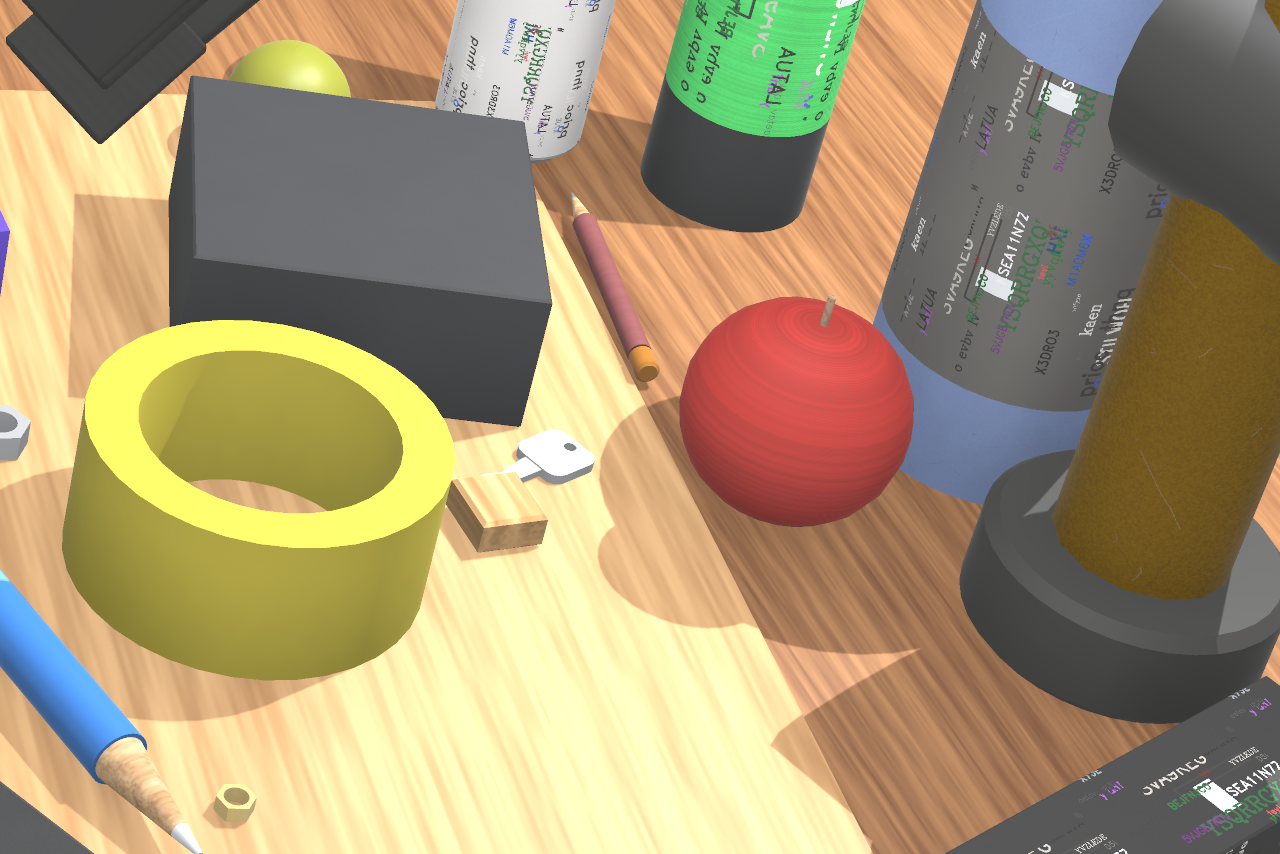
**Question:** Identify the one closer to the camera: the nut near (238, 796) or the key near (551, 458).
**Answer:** the nut

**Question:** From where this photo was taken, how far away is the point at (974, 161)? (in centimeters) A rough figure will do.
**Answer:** 111 cm

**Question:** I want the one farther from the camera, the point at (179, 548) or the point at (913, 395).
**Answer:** the point at (913, 395)

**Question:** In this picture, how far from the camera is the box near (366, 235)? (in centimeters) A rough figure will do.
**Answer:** 111 cm

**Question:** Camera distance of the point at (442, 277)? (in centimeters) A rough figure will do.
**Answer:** 110 cm

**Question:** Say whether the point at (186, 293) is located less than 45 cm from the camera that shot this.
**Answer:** no

